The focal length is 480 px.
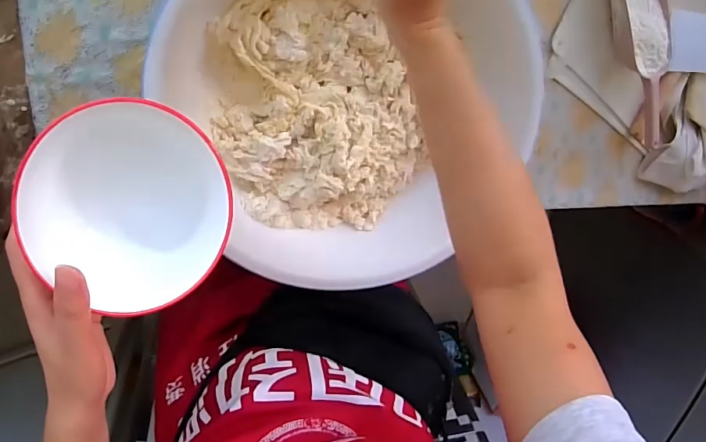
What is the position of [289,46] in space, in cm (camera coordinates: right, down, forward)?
(-5.3, -15.7, 41.4)

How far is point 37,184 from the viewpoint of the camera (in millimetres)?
243

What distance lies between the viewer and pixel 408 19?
0.926 ft

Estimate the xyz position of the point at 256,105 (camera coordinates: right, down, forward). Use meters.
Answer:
(-0.092, -0.113, 0.455)

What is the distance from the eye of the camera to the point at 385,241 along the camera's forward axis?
494 mm

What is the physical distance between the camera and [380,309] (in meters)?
0.502

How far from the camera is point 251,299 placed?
578 millimetres

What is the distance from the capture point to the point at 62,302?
0.214m

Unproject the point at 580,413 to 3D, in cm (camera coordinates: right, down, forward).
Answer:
(13.8, 10.9, 24.3)

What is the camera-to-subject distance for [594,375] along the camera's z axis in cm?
27.8

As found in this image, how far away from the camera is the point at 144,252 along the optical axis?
0.280 m

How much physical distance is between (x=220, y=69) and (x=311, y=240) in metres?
0.190

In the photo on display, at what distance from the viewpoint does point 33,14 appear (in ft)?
1.214
